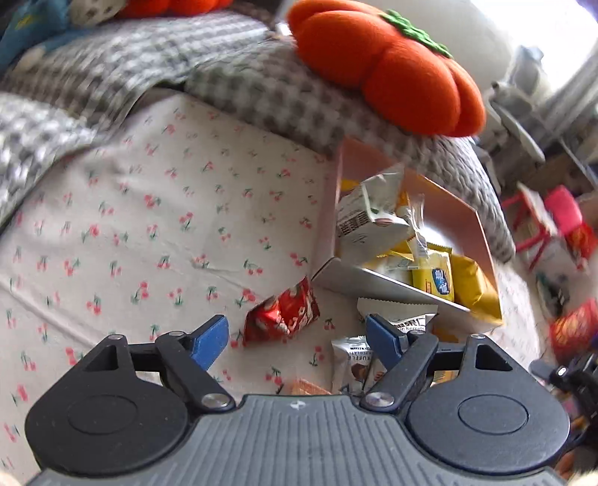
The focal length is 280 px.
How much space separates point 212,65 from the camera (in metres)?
0.300

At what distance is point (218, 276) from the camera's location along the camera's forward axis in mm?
225

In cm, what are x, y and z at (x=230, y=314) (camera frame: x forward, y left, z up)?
(21.3, 5.2, -4.7)

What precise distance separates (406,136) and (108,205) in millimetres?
386

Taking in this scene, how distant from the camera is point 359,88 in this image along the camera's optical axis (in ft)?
1.058

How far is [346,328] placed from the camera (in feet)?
0.800

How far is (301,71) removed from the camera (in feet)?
1.079

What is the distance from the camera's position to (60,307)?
156mm

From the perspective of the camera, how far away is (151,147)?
26.2cm

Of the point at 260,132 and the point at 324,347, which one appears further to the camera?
the point at 260,132

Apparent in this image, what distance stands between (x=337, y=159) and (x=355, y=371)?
8.94 inches

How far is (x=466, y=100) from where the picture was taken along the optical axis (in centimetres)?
30.5

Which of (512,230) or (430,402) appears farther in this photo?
(512,230)

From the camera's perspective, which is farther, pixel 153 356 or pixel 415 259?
pixel 415 259

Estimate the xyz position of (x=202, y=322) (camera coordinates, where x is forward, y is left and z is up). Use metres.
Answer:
(0.201, 0.072, -0.052)

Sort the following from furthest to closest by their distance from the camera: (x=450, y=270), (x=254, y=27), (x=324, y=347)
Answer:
(x=254, y=27)
(x=450, y=270)
(x=324, y=347)

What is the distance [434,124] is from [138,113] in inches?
14.71

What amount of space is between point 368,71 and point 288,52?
15.3 cm

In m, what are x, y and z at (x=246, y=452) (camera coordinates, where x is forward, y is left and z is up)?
(0.044, 0.010, -0.039)

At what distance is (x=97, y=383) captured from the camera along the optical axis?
0.185 feet

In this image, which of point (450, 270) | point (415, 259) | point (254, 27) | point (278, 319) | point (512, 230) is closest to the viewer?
point (278, 319)

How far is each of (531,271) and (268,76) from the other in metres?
1.765

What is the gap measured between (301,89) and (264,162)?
0.386ft
